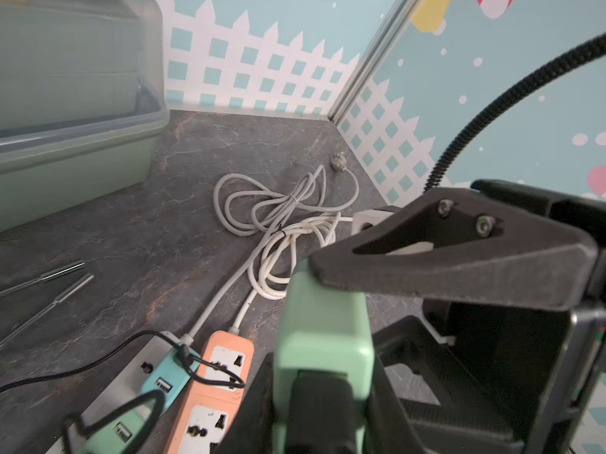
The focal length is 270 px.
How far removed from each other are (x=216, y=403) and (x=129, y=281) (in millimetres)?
154

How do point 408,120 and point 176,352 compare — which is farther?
point 408,120

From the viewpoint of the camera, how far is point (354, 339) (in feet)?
0.228

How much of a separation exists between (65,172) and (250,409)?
294mm

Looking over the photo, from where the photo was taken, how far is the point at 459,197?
10.0cm

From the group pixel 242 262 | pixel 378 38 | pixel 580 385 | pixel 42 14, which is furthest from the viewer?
pixel 378 38

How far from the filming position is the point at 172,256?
1.105 ft

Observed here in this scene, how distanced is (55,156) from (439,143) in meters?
0.625

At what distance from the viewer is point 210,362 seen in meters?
0.270

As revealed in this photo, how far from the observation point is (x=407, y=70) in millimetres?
595

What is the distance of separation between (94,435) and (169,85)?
47.5cm

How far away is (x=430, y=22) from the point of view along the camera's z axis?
1.764 ft

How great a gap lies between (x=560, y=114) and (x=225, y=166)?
567 millimetres

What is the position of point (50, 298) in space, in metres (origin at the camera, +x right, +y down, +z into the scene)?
(-0.236, 0.062, 0.265)

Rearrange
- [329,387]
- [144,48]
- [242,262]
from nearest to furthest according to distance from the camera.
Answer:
[329,387], [144,48], [242,262]

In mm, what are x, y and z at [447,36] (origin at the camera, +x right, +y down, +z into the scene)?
(297, -366, 519)

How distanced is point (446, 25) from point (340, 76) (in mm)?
246

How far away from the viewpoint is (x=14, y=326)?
245 mm

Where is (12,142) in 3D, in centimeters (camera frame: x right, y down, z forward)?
(-20.8, -5.7, 20.2)

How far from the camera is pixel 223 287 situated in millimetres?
328

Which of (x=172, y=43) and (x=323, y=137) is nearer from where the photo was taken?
(x=172, y=43)

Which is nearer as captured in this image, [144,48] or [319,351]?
[319,351]

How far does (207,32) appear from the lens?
17.20 inches
